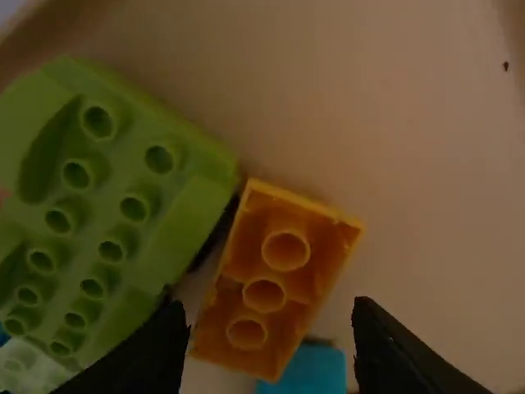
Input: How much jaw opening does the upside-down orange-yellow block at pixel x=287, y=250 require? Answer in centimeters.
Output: approx. 3.1 centimeters
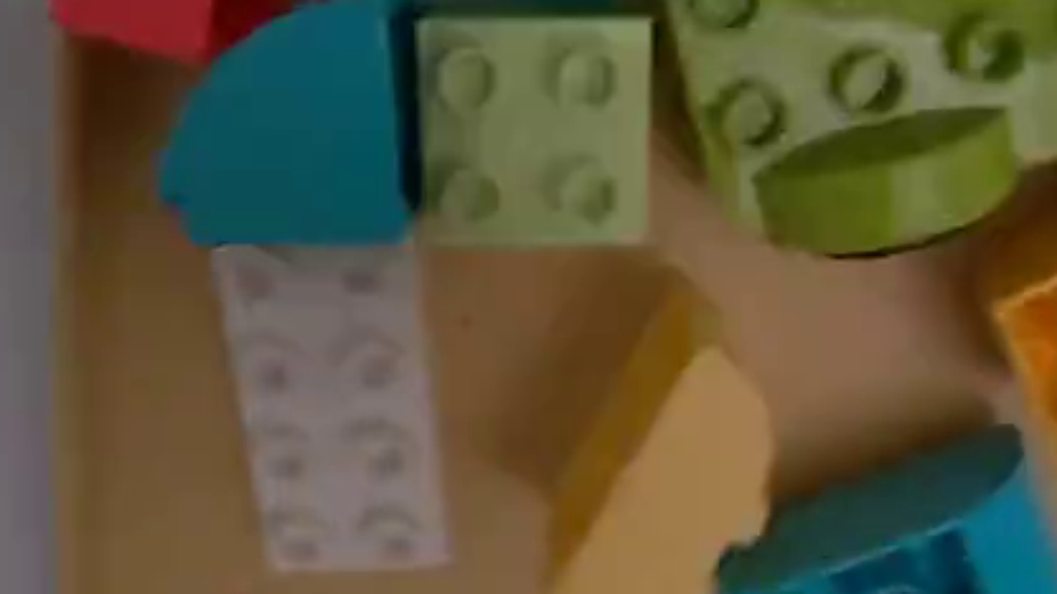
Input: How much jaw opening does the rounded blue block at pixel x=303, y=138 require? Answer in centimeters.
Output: approx. 3.1 centimeters
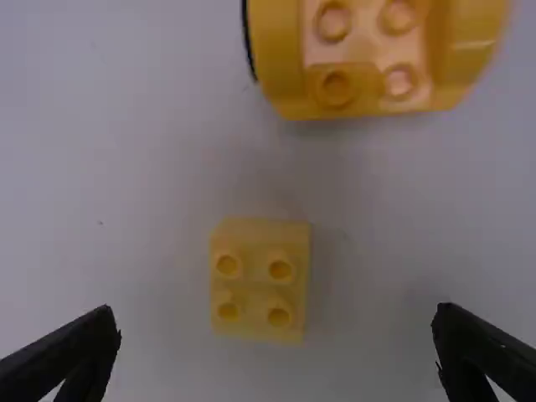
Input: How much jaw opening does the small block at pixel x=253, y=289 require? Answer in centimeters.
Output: approx. 3.1 centimeters
